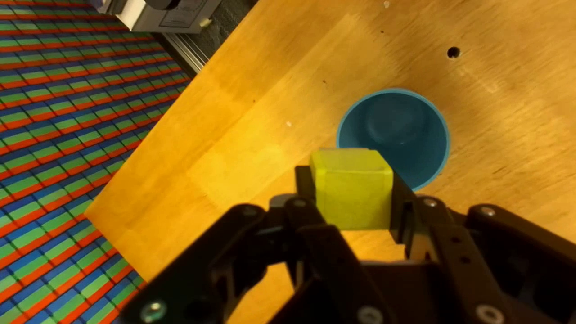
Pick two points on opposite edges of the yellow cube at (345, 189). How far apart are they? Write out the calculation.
Actual span ≈ 3.5 cm
Endpoints: (314, 189), (392, 189)
Apparent span = 392 - 314 = 78 px
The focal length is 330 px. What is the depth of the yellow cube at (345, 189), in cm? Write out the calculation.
Distance from the camera = focal length · actual span / apparent span = 330 · 3.5 / 78 = 14.8 cm
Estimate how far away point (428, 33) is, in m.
0.279
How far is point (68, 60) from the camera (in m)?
0.721
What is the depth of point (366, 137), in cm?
31.9
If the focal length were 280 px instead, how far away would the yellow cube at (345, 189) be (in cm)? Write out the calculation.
Distance from the camera = focal length · actual span / apparent span = 280 · 3.5 / 78 = 12.6 cm
